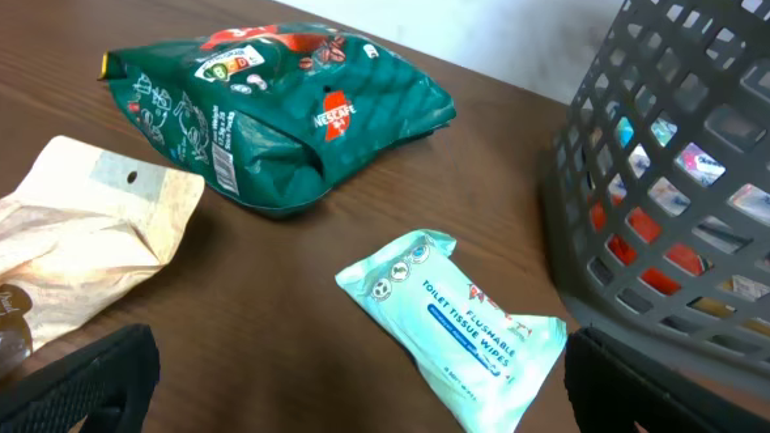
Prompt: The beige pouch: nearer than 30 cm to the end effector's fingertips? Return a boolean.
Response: true

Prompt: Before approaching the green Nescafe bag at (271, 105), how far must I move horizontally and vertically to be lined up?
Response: Before approaching the green Nescafe bag, the arm must first move 5.7 cm left and 0.5 cm up.

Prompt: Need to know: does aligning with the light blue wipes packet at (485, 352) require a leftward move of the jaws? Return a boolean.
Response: false

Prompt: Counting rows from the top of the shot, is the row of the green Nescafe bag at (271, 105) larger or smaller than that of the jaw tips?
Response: The row number is smaller for the green Nescafe bag at (271, 105).

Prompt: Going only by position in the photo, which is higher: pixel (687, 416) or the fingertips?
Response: In the photo, the fingertips appear higher than pixel (687, 416).

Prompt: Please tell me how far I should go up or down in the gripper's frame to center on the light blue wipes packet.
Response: Aligning the fingers with the light blue wipes packet, as seen in the wrist camera, takes a vertical move of 9.6 cm down.

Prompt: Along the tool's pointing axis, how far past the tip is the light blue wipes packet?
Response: Only counting the approach direction, the light blue wipes packet is forward of the fingertip plane by 9.2 cm.

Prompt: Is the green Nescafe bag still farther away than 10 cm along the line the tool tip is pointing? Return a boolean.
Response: true

